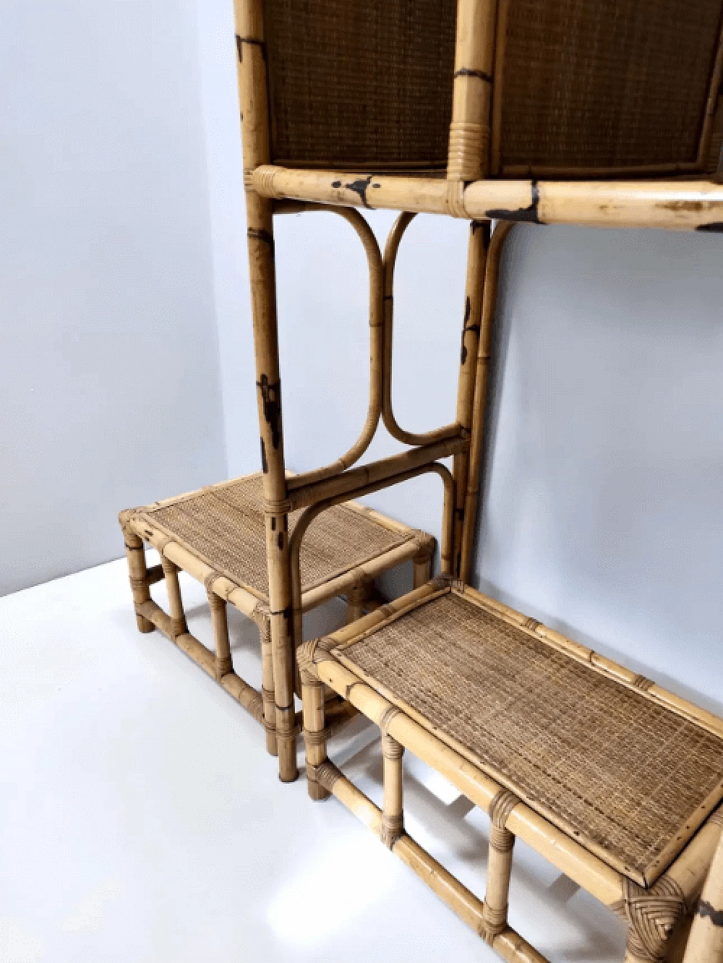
Input: Compare pixel x=610, y=758 with the low rattan bench @ x=240, y=572: which one is closer to the camera? Reply in plain English.
Output: The nearer to the camera, of pixel x=610, y=758 and the low rattan bench @ x=240, y=572, is pixel x=610, y=758.
Input: Give the depth of the curved rattan loop @ x=373, y=329 relative to the camera. In feet, please. Reply in plain English.
Output: The distance between the camera and the curved rattan loop @ x=373, y=329 comes out to 4.3 ft.
Input: distance from camera to pixel x=604, y=38, in feet? Reply in plain English.
Output: Pixel x=604, y=38 has a depth from the camera of 3.3 ft.
Input: Depth of pixel x=262, y=820 from the viewer, in feet? Reply in plain English.
Output: Pixel x=262, y=820 lies at roughly 4.6 ft from the camera.
